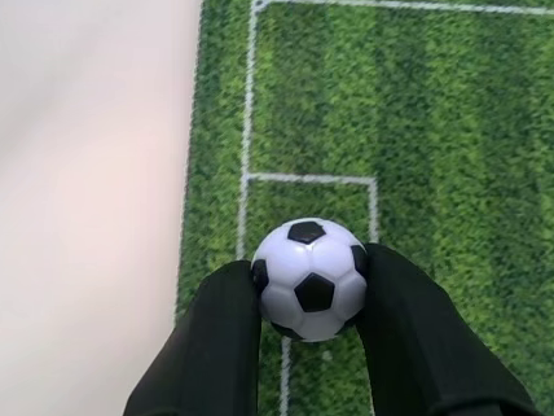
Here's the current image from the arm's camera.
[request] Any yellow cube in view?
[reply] No
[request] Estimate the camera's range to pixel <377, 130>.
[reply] 118 mm
